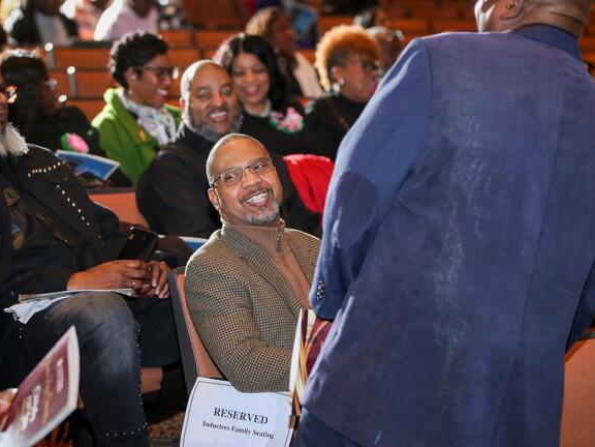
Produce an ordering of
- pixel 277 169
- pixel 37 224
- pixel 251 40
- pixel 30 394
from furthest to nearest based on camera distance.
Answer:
1. pixel 251 40
2. pixel 277 169
3. pixel 37 224
4. pixel 30 394

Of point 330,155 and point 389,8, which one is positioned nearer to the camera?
point 330,155

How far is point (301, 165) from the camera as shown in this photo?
15.7 feet

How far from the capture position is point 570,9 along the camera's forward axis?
7.40 ft

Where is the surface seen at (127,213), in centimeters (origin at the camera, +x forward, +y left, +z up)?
(441, 76, 4)

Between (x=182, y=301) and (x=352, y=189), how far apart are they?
1227 millimetres

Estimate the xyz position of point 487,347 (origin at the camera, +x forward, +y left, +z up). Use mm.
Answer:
(2056, -392, -255)

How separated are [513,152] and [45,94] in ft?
11.1

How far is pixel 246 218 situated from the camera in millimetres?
3228

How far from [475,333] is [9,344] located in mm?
1835

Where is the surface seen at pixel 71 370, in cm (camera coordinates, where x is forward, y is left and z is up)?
(192, 44, -29)

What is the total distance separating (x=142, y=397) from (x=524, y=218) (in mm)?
1807

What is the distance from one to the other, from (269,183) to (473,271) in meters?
1.32

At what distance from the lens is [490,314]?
2056 millimetres

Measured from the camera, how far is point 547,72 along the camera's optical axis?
2.13 m

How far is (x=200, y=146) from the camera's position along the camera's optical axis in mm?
4538

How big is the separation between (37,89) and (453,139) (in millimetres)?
3303

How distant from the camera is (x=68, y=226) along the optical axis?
3.77 meters

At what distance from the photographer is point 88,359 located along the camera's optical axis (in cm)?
311

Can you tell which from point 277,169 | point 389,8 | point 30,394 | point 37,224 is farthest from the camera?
point 389,8

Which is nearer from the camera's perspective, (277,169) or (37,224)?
(37,224)

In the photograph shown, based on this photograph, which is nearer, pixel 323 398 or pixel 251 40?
pixel 323 398

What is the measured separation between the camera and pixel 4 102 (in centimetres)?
377
